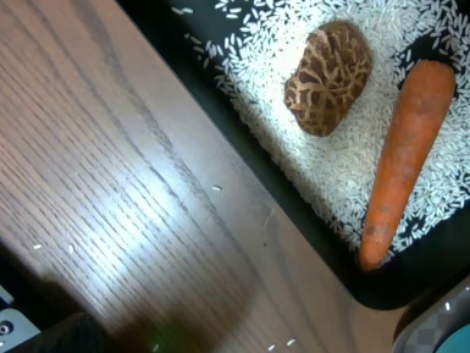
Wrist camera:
Does the direction the gripper faces take it within 4 cm of the carrot at [427, 88]? Answer: no
The black tray at [425, 270] sideways from the fingers: how far? (in cm) Digits only. Count left as positive. Answer: -9.1
From this vantage point, how far off is the black tray at [425, 270]? (in cm) Digits only. Answer: 26.2
How much approach distance remains between the fingertips and the carrot at [427, 88]? (in cm) Digits only. Answer: 15.3
